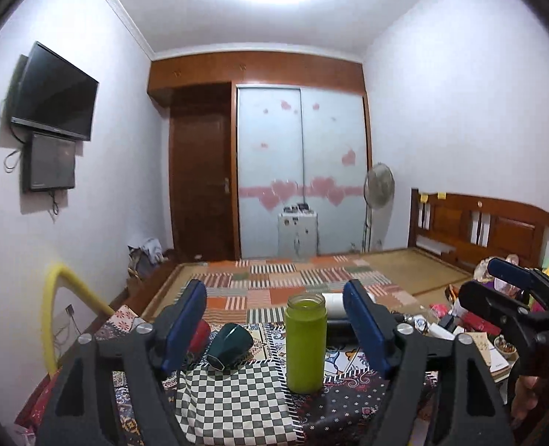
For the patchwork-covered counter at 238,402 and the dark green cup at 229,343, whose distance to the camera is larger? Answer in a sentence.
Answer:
Comparing how far the patchwork-covered counter at 238,402 and the dark green cup at 229,343 are from the camera, the farther is the dark green cup.
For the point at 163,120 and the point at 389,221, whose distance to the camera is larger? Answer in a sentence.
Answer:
Comparing how far the point at 163,120 and the point at 389,221 are from the camera, the farther is the point at 163,120.
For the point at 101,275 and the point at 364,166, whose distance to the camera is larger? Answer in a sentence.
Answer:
Comparing how far the point at 101,275 and the point at 364,166 are from the camera, the farther is the point at 364,166.
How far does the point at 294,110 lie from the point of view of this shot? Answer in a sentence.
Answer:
The distance between the lens and the point at 294,110 is 2.25 meters.
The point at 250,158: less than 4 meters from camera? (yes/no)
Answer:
yes
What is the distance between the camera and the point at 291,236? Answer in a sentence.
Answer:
The picture puts the point at 291,236 at a depth of 2.06 meters.
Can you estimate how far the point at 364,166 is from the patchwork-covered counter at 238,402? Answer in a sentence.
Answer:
The Euclidean distance from the patchwork-covered counter at 238,402 to the point at 364,166 measures 2.58 meters.
